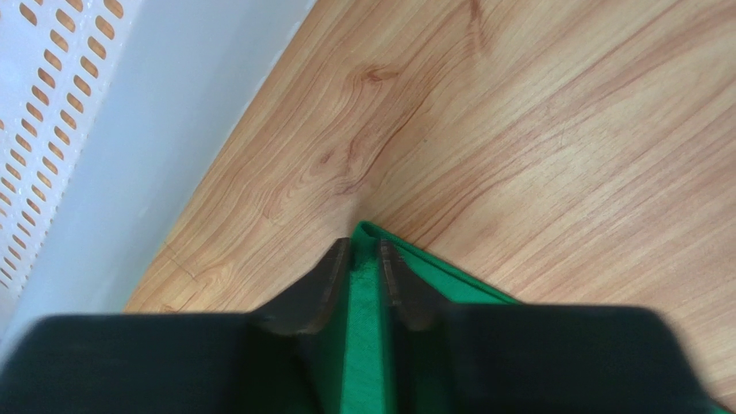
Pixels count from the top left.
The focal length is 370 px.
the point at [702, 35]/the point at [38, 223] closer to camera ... The point at [702, 35].
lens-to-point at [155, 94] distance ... 153 millimeters.
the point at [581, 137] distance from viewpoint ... 124 millimeters.
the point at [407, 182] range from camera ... 144 millimeters.
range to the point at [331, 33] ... 133 millimeters.
